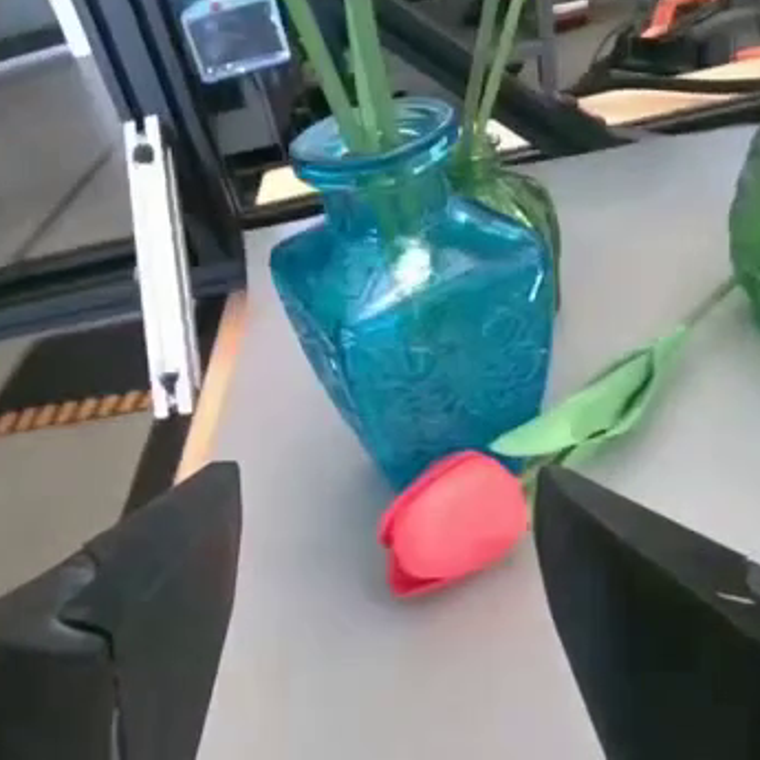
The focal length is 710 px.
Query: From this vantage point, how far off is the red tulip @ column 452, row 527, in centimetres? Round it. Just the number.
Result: 20
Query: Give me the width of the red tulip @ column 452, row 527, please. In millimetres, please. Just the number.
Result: 44
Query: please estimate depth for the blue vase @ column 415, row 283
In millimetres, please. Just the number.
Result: 190
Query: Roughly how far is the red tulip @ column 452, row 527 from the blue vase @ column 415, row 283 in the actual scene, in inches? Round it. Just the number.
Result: 3
